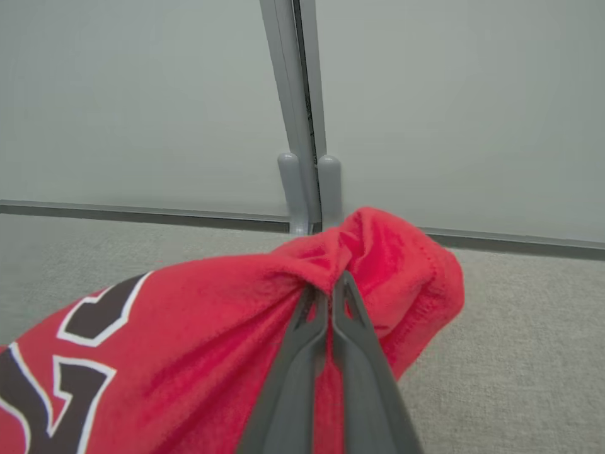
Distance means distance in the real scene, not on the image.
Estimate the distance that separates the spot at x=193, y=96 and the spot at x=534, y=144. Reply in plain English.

The 3D distance between the spot at x=193, y=96 and the spot at x=534, y=144 comes to 51.5 centimeters.

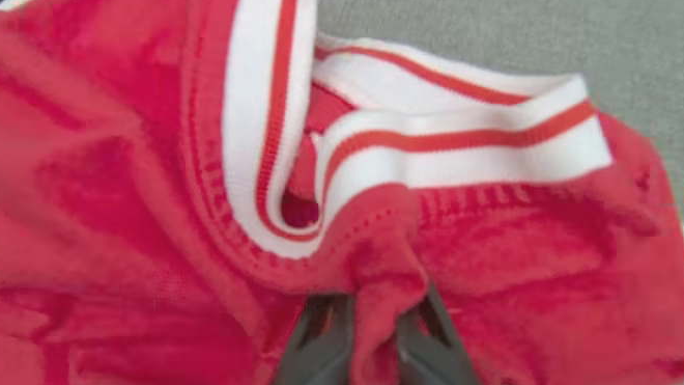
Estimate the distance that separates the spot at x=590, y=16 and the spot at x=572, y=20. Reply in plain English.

The 3D distance between the spot at x=590, y=16 and the spot at x=572, y=20 comes to 0.8 centimeters.

